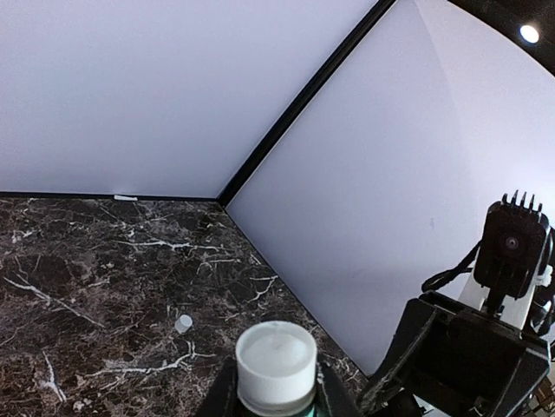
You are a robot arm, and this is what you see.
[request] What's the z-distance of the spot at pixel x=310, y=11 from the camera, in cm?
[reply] 60.8 cm.
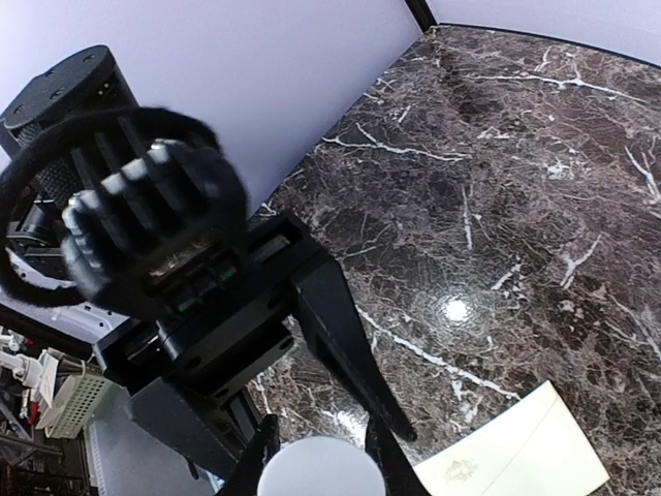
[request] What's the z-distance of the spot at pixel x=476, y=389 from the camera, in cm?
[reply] 29.0 cm.
